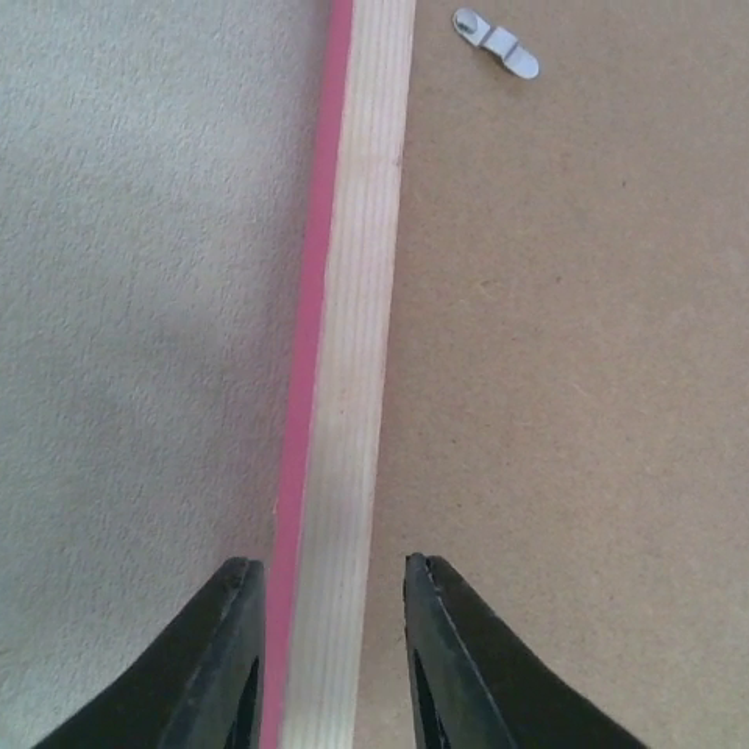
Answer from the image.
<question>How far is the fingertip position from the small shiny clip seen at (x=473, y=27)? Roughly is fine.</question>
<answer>Approximately 14 cm.</answer>
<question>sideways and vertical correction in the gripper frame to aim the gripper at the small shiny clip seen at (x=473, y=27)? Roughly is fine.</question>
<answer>4 cm to the right; 9 cm up.</answer>
